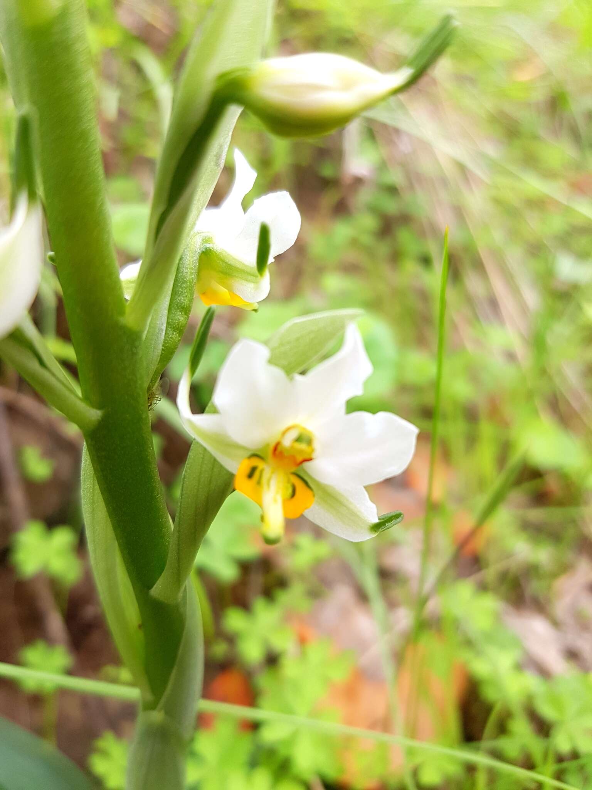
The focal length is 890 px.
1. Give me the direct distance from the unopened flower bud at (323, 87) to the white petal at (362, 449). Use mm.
They're about 36 millimeters apart.
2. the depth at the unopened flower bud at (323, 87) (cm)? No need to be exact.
The unopened flower bud at (323, 87) sits about 8 centimeters away.
